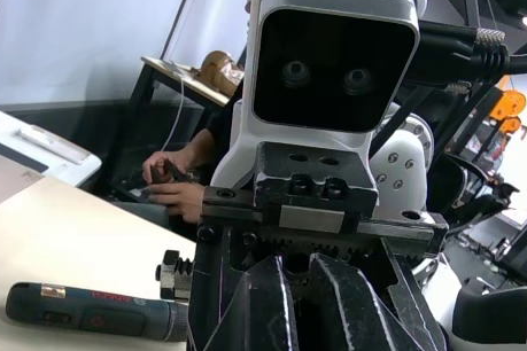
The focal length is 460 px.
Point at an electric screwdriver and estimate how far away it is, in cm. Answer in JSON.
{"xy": [49, 305], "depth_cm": 37.8}
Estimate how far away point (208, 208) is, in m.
0.130
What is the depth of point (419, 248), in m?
0.136
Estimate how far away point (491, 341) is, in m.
0.306
